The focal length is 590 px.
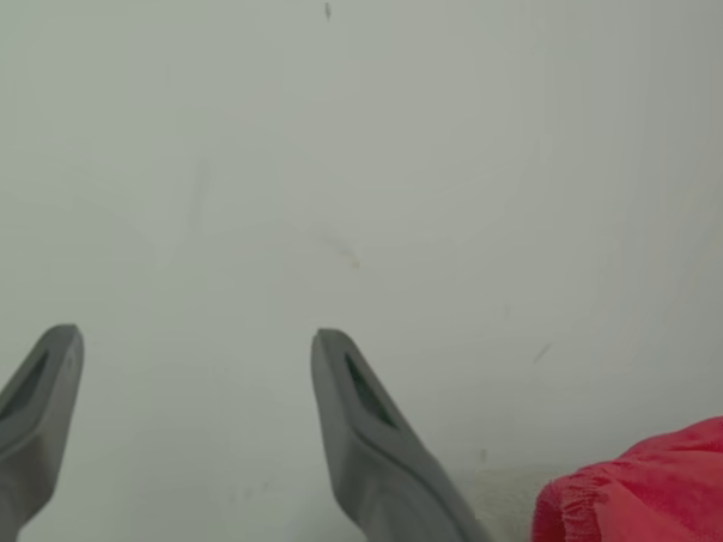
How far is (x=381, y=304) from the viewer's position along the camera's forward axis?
0.46 m

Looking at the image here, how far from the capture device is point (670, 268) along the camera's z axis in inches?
19.40

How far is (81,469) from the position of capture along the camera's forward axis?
1.490ft

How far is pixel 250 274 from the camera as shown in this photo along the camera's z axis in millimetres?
432

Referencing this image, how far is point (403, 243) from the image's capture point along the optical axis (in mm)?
448

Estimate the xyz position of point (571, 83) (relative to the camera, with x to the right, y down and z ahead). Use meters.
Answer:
(0.132, -0.122, 0.434)

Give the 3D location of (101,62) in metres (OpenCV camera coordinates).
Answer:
(-0.169, -0.139, 0.365)

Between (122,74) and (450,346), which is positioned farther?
(450,346)

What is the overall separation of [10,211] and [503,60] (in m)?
0.35

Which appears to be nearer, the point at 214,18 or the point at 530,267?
the point at 214,18

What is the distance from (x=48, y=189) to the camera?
1.250ft

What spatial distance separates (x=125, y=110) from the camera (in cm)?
37.8

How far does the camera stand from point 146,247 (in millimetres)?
409

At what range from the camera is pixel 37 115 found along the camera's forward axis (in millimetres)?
365

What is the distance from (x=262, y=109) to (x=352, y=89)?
6.0 centimetres

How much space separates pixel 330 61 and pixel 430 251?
15.2cm

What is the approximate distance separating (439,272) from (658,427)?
0.24 metres

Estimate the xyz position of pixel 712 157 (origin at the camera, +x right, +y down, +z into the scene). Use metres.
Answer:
(0.232, -0.076, 0.468)

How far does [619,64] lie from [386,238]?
0.598ft

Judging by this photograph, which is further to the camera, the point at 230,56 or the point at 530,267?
the point at 530,267

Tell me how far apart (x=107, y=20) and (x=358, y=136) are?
183mm
